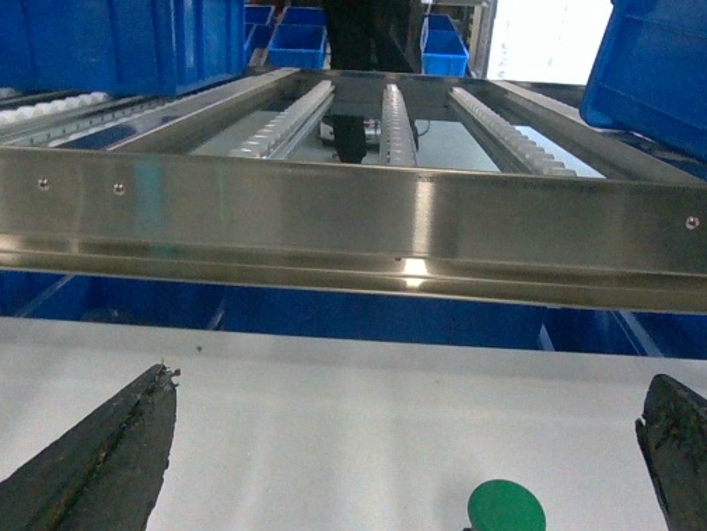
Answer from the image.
Can you tell how far the surface at 171,10 is from the camera? Roughly is fine. Answer in a sentence.

The z-distance from the camera to the surface at 171,10 is 85 cm.

What's the distance to the surface at 359,492 from the camera position? Roughly is fine. Answer in a sentence.

In this image, the depth of the surface at 359,492 is roughly 37 cm.

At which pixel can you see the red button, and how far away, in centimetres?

I'd need a view that shows the red button, and this one doesn't.

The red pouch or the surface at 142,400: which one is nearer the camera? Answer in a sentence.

The camera can't see the red pouch from here.

Is a green button in the frame?

yes

